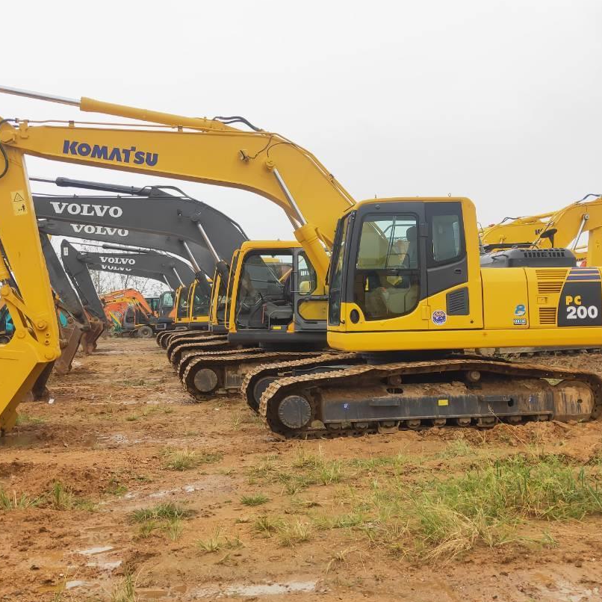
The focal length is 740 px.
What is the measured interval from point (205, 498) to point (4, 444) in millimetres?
3677

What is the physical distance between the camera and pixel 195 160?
945 cm

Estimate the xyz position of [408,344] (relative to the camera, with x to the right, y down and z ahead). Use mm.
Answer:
(1143, 465, 7965)

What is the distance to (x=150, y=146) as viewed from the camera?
9298mm

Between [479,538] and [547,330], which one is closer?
[479,538]

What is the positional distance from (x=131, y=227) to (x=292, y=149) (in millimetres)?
7354

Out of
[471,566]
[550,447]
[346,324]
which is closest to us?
[471,566]

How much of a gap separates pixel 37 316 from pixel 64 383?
7533 mm

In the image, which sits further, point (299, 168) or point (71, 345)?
point (71, 345)

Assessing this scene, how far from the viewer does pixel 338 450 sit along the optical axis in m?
7.25

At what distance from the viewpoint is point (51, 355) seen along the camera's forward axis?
830cm

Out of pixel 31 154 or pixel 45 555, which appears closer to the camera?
pixel 45 555

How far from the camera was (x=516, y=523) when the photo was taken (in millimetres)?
4472

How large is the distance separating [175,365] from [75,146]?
8.01m

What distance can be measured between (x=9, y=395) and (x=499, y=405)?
535 cm

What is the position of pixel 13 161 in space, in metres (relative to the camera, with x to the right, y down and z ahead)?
(-3.46, -1.68, 8.76)

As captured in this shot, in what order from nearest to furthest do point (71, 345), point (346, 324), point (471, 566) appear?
1. point (471, 566)
2. point (346, 324)
3. point (71, 345)

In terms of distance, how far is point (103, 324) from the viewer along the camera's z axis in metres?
25.9

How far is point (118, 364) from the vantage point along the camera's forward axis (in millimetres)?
21269

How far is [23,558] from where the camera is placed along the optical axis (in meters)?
4.24

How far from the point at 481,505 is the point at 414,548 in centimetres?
76

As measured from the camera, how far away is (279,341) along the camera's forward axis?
12385 millimetres

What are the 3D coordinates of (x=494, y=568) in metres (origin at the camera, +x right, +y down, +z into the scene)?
(0.98, 1.36, 3.85)
